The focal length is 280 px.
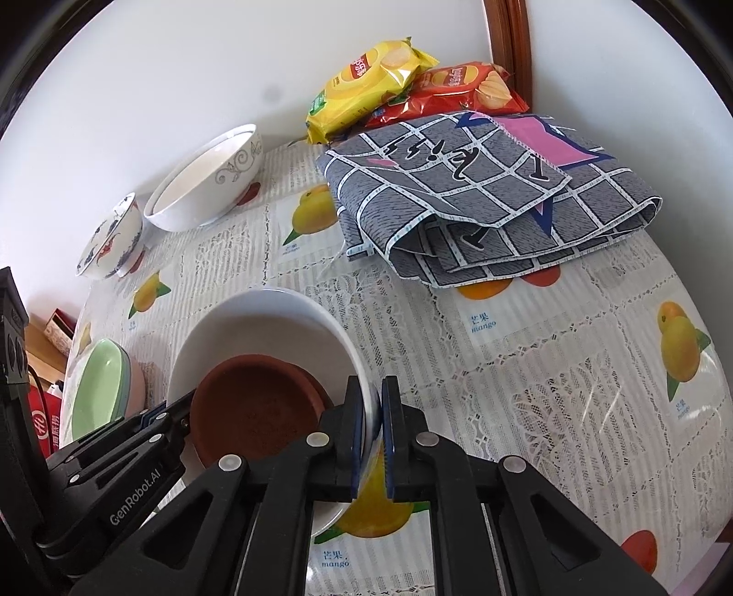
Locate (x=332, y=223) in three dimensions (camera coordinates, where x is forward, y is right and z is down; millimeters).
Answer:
(251, -37, -82)

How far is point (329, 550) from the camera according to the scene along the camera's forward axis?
0.120 metres

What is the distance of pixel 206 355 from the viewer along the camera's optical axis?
0.464 feet

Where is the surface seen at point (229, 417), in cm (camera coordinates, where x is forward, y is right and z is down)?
(11.6, -6.8, 5.0)

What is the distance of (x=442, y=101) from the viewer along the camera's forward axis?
0.834 feet

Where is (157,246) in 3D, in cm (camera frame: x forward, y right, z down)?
(34.8, -34.4, -10.6)

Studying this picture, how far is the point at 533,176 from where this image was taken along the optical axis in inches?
7.21

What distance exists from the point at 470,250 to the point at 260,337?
0.446 ft

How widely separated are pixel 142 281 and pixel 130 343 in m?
0.105

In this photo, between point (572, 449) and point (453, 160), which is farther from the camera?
point (453, 160)

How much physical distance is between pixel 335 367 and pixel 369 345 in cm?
5.3

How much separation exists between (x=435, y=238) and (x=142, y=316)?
1.139ft

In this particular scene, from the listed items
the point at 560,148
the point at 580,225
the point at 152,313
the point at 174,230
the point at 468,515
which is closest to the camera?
the point at 468,515

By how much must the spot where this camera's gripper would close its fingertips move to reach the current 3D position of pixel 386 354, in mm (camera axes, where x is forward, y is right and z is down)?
(46, 8, -11)

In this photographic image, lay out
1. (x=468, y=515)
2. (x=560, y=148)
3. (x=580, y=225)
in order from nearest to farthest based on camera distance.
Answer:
(x=468, y=515)
(x=580, y=225)
(x=560, y=148)

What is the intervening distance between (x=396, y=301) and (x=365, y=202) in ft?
0.226

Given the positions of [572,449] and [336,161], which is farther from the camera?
[336,161]

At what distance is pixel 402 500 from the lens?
6.4 centimetres

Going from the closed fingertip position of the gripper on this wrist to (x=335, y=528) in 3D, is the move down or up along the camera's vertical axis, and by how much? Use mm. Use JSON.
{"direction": "down", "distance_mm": 88}

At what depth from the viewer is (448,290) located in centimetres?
18.2

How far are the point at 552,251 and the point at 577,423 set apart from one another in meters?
0.113

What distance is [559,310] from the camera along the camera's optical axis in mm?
158

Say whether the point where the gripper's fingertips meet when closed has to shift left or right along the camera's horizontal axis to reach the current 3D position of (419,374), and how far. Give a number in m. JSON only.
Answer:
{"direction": "right", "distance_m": 0.027}

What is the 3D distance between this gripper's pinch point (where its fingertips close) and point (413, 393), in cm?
3.9

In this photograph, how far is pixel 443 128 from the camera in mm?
211

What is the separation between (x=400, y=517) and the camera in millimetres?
124

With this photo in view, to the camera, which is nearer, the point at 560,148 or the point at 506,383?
the point at 506,383
